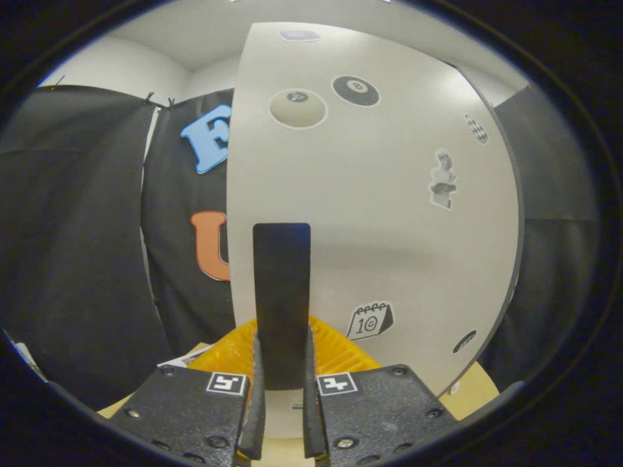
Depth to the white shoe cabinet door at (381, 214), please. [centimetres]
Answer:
16.9 centimetres
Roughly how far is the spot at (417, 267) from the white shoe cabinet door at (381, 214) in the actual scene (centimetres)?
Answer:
6.7 centimetres
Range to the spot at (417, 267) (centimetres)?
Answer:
17.7 centimetres
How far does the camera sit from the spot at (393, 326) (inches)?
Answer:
6.9 inches
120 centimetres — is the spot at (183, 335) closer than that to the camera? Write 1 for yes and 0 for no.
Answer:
1
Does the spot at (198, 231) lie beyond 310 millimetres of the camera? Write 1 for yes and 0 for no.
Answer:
1
